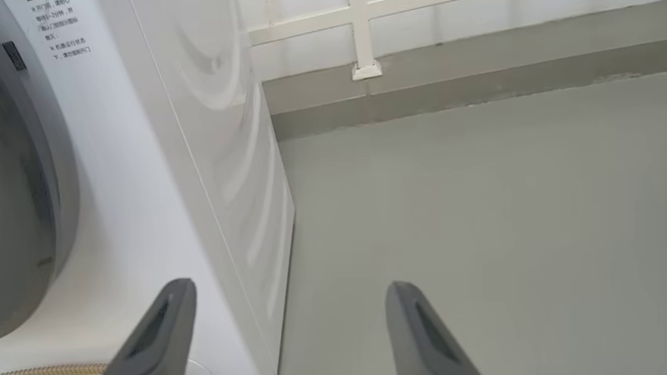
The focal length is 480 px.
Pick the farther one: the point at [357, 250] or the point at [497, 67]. point at [497, 67]
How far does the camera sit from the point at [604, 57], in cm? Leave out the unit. 101.3
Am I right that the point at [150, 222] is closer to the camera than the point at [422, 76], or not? Yes.
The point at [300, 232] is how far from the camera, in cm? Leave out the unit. 81.7
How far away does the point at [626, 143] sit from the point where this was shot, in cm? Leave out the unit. 84.3
